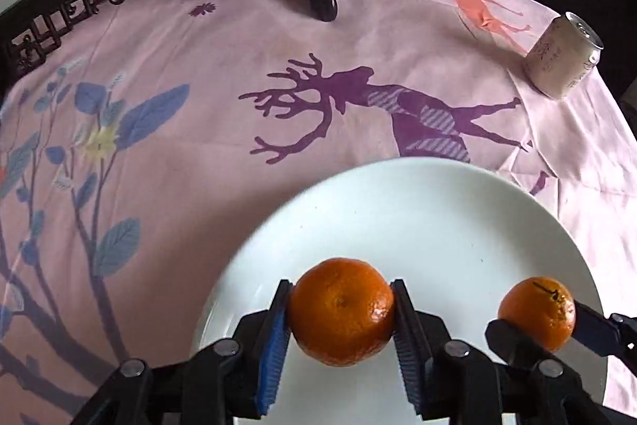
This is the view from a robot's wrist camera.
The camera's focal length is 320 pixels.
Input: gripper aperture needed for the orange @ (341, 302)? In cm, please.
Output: ~3.6 centimeters
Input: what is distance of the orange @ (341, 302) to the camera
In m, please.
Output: ~0.098 meters
